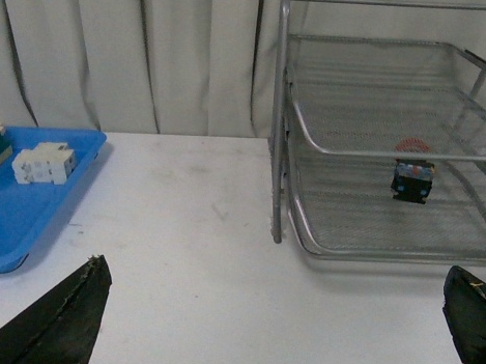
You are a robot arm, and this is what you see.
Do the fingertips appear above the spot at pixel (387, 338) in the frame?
yes
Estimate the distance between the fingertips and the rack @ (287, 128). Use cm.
38.8
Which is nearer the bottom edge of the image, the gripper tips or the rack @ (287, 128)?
the gripper tips
